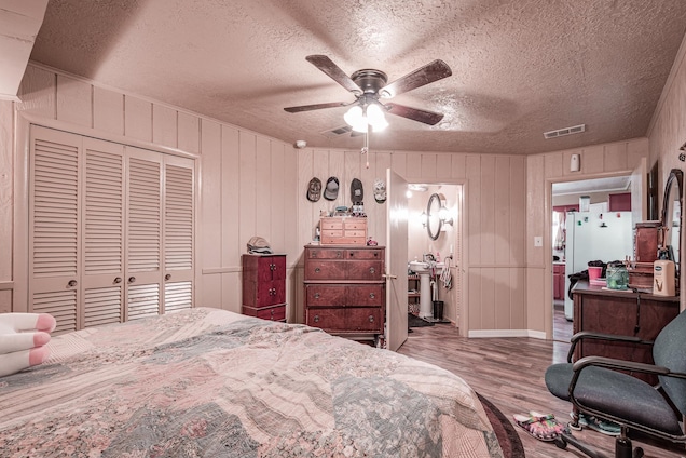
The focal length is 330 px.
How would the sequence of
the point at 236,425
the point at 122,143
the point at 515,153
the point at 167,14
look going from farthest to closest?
the point at 515,153 > the point at 122,143 > the point at 167,14 > the point at 236,425

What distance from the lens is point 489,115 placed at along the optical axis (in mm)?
3140

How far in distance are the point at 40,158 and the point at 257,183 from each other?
1841mm

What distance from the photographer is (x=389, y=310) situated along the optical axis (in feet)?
11.3

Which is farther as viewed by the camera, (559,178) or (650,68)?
(559,178)

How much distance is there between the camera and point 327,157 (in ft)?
14.1

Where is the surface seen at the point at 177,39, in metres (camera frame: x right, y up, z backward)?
(-0.99, 1.13, -2.00)

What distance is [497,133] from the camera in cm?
365

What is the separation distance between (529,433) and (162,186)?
11.0ft

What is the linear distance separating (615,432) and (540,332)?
2.33 meters

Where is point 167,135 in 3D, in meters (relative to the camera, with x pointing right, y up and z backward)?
(-1.54, 0.82, -2.96)

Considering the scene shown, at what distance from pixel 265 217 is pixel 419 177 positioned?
2069 mm

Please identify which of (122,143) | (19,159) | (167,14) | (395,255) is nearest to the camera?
(167,14)

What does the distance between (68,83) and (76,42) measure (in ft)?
1.62

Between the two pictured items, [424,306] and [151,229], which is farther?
[424,306]

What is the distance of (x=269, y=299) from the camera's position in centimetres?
343

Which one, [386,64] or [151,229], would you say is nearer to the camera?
[386,64]

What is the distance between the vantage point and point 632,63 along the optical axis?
7.20 ft

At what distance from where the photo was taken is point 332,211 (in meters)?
4.26

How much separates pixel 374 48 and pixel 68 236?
8.05 ft

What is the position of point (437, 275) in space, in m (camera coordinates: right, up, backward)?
(1.56, -0.78, -5.53)

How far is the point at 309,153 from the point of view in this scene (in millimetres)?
4261

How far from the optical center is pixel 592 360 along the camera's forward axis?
1.63 m
